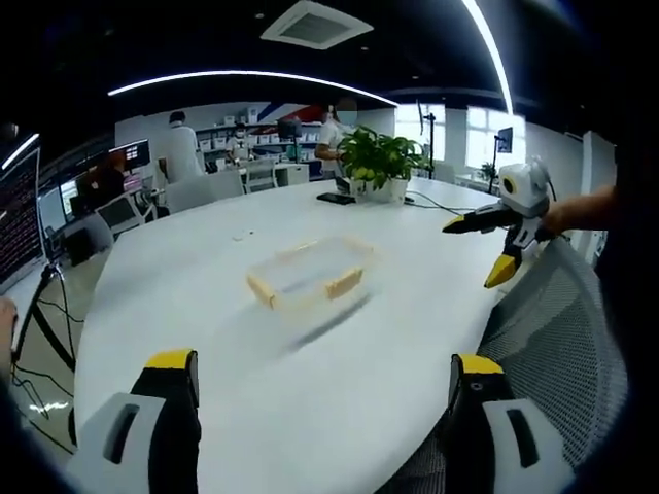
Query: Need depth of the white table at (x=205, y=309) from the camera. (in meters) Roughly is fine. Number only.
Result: 0.31
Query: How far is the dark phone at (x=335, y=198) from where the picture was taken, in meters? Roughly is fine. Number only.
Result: 0.91
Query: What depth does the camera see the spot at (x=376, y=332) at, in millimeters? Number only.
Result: 273
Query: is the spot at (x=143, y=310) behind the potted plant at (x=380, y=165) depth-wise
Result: Nope
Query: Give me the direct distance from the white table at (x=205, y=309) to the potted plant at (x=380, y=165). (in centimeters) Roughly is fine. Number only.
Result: 79
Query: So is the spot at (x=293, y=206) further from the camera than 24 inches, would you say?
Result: Yep
